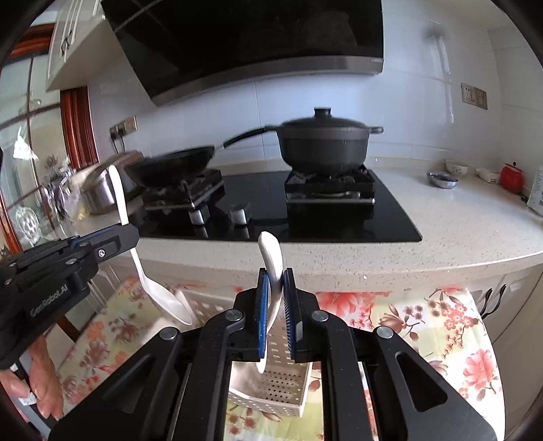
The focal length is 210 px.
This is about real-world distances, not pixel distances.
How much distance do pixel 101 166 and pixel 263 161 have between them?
0.715 m

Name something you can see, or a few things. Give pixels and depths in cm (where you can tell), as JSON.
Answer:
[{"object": "floral cloth", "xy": [441, 326]}, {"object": "white basket", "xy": [282, 383], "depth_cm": 21.7}]

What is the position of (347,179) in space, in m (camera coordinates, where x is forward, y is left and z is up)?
(0.450, -0.169, 0.101)

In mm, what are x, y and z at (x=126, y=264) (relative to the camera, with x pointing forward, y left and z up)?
(403, 349, -96)

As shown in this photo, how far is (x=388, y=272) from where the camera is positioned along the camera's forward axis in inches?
10.21

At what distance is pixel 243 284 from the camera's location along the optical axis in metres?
0.324

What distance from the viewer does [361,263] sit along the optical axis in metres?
0.285

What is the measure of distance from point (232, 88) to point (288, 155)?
49.1 cm

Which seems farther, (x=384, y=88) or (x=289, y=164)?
(x=384, y=88)

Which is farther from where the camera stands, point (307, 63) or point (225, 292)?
point (307, 63)

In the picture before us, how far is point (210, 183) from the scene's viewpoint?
637 mm

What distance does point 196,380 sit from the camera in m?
0.046

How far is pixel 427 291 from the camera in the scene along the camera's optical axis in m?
0.290

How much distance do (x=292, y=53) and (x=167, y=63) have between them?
45.3 centimetres

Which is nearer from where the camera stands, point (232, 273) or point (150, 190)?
point (232, 273)

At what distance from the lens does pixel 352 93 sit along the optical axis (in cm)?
62.8

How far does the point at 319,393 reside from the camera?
203 mm

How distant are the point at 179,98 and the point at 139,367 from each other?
90.4 cm
